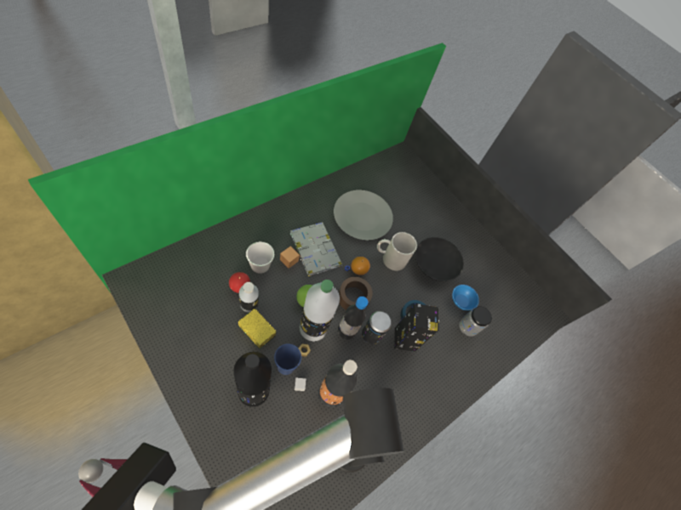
The spot at pixel (474, 304) appears at a camera distance of 1.42 metres.
In the depth comparison of the spot at pixel (248, 184) and the ball at (91, 470), the closer one is the ball at (91, 470).
The bottle at (352, 319) has a depth from the camera of 1.17 metres.
